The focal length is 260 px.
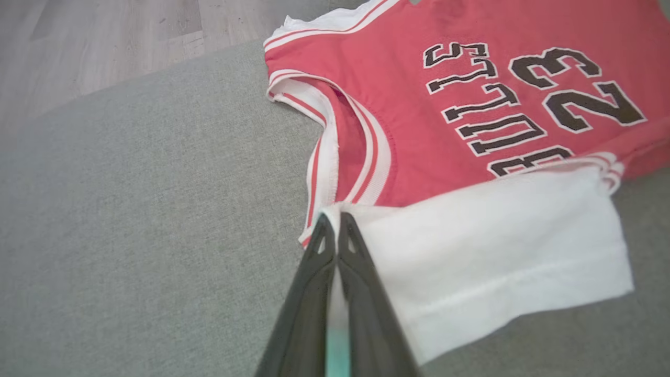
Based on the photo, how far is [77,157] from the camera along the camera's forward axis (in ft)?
0.703

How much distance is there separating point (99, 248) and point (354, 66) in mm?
240

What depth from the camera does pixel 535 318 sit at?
0.444ft

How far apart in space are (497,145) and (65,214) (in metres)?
0.327

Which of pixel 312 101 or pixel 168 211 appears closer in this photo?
pixel 168 211

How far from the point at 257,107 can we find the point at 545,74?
0.245 m

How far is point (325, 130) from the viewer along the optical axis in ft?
0.608

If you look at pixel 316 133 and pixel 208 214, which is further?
pixel 316 133

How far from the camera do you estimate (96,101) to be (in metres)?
0.255

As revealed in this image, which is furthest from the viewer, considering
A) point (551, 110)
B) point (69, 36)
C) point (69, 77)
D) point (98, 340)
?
point (69, 36)

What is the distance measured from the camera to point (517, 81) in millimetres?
206

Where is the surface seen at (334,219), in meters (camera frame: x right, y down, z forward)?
(0.000, 0.008, 0.097)

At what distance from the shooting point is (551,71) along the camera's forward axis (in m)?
0.209

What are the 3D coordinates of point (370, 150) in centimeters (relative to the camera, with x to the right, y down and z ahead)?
(2.4, -3.4, 17.6)

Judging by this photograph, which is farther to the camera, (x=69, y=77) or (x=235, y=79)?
(x=69, y=77)

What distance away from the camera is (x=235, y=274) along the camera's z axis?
15.6 cm

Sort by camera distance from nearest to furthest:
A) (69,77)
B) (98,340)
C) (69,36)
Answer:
(98,340), (69,77), (69,36)

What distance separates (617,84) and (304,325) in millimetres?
310

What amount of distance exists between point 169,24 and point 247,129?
1.105m

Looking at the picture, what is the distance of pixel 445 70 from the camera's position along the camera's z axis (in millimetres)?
210

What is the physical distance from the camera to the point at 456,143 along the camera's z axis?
0.592ft

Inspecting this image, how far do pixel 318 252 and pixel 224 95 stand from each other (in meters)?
0.206

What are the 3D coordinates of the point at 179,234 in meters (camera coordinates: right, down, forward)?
(-0.104, 0.024, 0.170)
